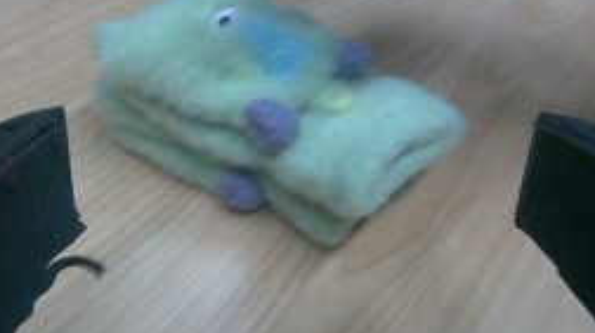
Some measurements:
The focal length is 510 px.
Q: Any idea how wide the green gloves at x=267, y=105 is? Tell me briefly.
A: Maybe 0.07 metres.
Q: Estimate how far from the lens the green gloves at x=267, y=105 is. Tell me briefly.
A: 0.15 metres, roughly.
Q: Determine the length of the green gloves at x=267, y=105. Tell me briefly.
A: 0.10 metres or so.
